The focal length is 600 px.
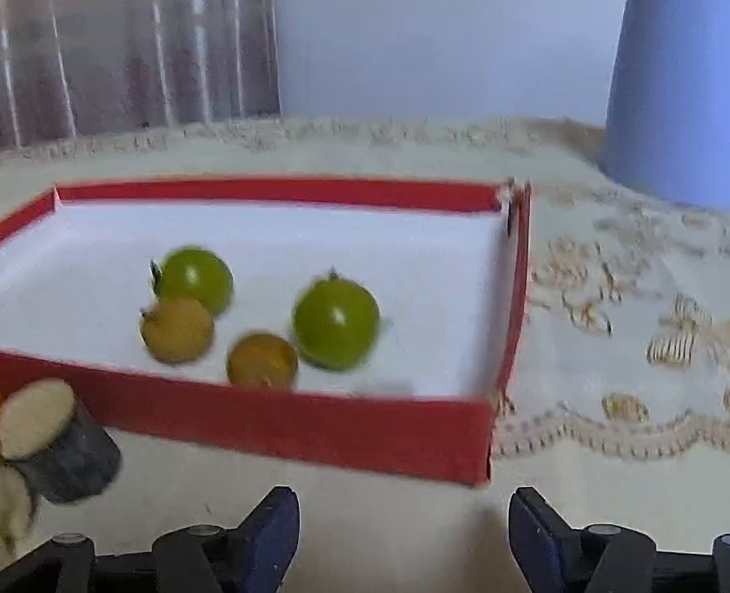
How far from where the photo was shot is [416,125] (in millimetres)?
627

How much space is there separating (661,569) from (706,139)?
418mm

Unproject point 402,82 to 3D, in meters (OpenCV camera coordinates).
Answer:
(0.074, -0.446, 1.219)

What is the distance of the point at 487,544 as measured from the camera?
0.167 metres

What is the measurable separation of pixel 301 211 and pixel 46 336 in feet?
0.535

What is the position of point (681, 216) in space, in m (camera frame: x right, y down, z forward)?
(0.227, -0.062, 0.397)

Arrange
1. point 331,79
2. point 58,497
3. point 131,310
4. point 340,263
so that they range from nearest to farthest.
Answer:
point 58,497 < point 131,310 < point 340,263 < point 331,79

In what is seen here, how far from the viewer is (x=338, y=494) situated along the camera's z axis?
0.617 ft

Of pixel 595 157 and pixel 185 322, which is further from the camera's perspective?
pixel 595 157

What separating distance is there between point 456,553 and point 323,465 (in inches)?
2.16

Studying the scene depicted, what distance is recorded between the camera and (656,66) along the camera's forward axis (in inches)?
16.01

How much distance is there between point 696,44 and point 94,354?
17.39 inches

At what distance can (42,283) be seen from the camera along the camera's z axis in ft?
1.092

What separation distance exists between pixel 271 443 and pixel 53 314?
175mm

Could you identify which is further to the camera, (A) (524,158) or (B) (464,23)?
(B) (464,23)

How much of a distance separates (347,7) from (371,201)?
1.025 m

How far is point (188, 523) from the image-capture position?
0.178 metres

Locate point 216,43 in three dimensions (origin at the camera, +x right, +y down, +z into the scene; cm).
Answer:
(-34.0, -57.7, 128.0)

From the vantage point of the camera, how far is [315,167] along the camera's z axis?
0.501 metres

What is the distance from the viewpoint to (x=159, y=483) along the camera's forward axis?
19.5cm

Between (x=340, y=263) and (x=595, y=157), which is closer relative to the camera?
(x=340, y=263)

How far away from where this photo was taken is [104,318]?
0.292m

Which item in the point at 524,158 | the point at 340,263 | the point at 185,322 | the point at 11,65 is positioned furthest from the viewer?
the point at 11,65
